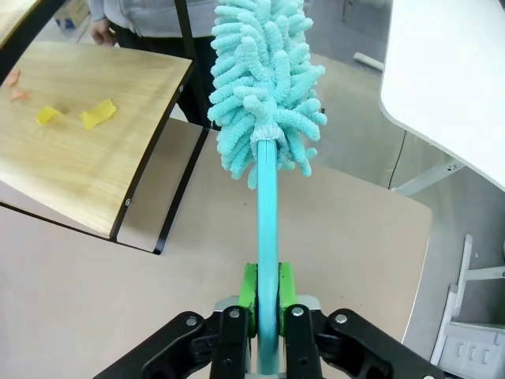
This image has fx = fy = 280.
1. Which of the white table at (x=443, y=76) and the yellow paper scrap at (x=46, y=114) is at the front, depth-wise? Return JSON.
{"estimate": "yellow paper scrap"}
